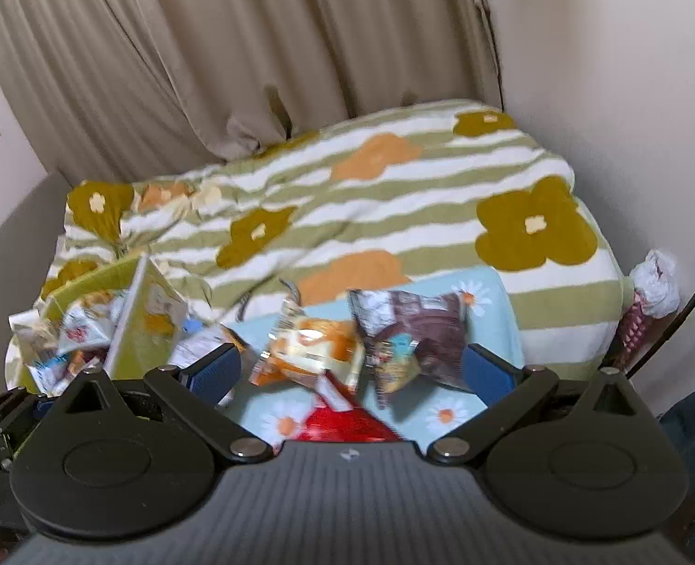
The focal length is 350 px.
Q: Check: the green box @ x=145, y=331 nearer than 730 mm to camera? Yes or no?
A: yes
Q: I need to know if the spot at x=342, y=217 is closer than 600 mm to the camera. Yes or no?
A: no
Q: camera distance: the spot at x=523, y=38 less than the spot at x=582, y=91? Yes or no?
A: no
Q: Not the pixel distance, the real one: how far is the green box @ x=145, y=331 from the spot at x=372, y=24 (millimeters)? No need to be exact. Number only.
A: 1233
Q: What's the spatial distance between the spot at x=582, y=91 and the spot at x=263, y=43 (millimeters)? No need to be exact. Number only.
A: 1035
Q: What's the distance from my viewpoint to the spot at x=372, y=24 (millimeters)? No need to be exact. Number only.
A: 996
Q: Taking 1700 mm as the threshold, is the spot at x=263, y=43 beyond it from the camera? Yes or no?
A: no
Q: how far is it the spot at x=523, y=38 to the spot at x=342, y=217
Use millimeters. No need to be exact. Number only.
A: 847
